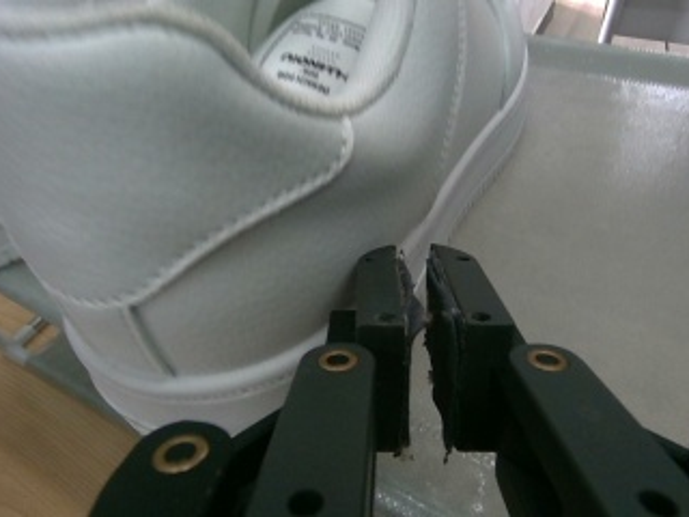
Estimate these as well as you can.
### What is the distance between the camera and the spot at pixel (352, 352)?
~0.072 meters

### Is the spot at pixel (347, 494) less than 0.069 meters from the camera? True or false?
true

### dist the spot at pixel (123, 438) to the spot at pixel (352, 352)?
~0.337 meters

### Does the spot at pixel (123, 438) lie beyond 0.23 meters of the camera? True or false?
true

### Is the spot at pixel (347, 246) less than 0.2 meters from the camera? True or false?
true

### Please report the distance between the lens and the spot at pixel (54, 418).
~0.362 meters

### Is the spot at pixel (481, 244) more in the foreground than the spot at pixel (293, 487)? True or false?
false

